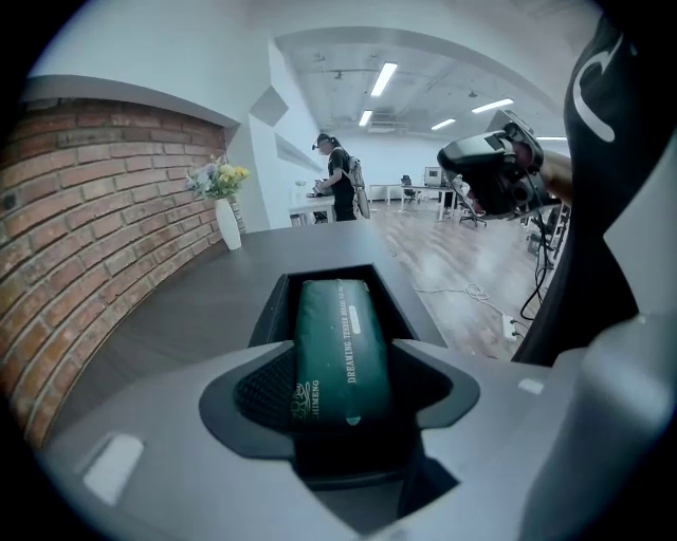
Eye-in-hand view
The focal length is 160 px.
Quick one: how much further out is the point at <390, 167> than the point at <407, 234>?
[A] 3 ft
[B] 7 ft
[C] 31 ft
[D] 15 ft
B
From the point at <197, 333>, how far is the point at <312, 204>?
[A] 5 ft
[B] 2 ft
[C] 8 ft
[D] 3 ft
A
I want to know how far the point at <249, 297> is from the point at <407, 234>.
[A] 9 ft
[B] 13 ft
A
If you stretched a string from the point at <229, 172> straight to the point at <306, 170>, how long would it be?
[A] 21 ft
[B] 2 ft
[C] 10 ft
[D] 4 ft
C
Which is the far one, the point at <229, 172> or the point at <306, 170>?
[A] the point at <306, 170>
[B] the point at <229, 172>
A
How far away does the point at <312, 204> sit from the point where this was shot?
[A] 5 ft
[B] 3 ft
A
